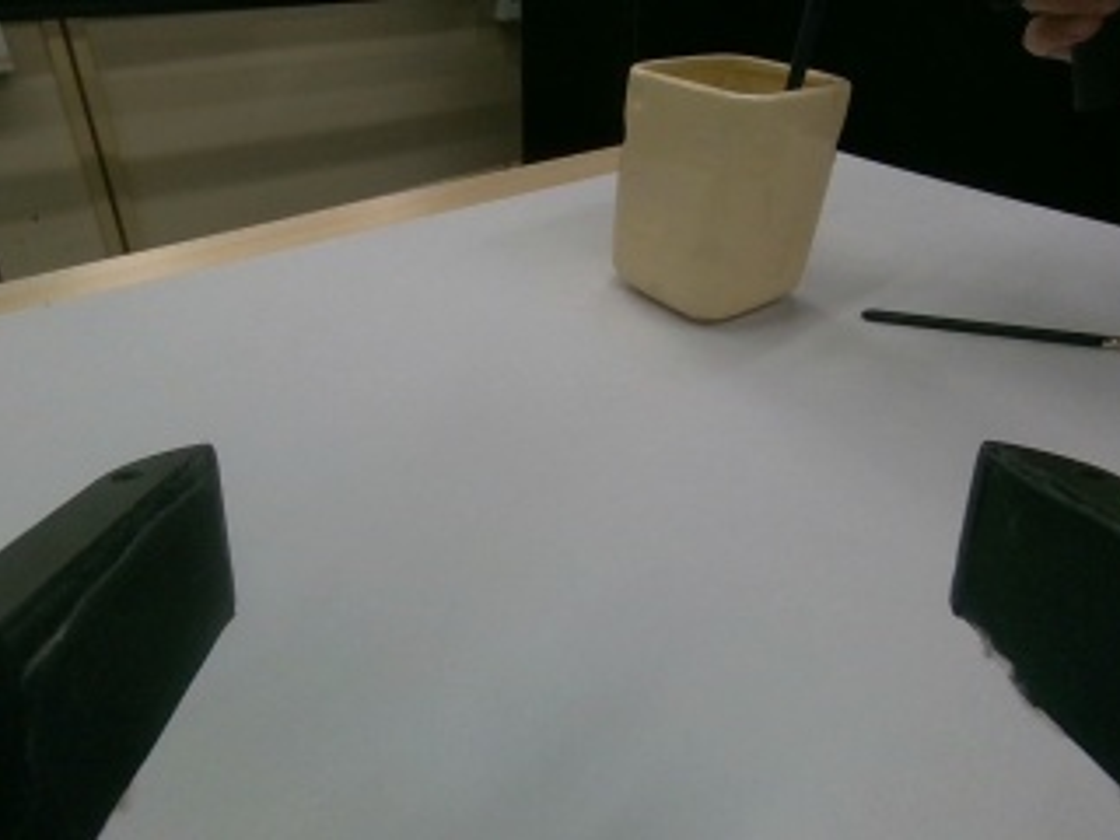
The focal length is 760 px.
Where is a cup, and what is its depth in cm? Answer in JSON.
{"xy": [726, 183], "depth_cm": 33.7}
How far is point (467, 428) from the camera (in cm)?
30.4
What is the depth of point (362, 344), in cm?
35.5
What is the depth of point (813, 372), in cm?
34.8
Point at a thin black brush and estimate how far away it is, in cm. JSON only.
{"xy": [1030, 334], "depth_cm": 37.8}
